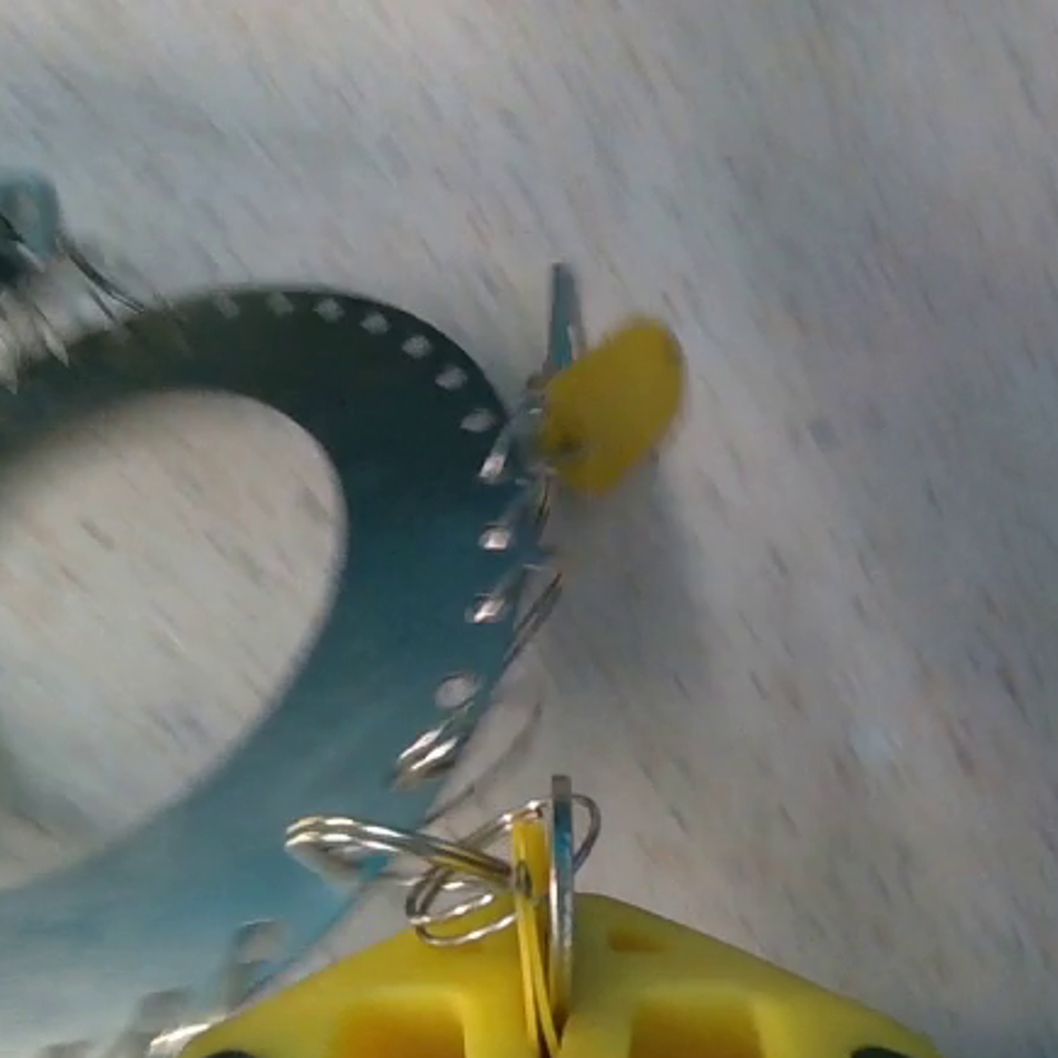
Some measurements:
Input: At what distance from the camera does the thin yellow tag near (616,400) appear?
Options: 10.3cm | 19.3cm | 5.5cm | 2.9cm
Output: 19.3cm
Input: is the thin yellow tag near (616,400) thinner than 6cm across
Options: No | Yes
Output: Yes
